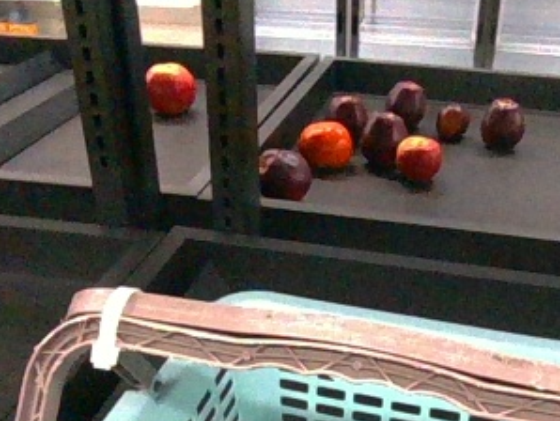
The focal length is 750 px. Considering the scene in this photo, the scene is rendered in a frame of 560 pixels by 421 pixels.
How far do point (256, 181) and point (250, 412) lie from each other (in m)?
0.424

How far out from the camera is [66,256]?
94.9cm

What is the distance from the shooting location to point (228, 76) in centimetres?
82.4

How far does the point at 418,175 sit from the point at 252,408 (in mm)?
718

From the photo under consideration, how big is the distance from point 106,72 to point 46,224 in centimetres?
21.6

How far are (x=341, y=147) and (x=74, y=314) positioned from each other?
3.086ft

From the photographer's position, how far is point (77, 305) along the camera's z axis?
1.093 ft

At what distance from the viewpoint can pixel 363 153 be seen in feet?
4.181

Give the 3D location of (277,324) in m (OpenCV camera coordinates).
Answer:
(-0.001, 0.047, 0.308)

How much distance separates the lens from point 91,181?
1025 mm

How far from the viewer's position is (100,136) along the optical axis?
906 millimetres

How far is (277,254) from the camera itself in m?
0.863

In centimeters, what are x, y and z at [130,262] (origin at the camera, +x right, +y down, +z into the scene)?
(-16.9, 6.0, 87.5)

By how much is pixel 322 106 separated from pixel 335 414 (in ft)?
3.309

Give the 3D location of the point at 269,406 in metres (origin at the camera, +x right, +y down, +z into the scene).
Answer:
(-0.008, 0.146, 0.550)

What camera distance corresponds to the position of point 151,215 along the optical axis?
98.3 centimetres

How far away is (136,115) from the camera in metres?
0.926
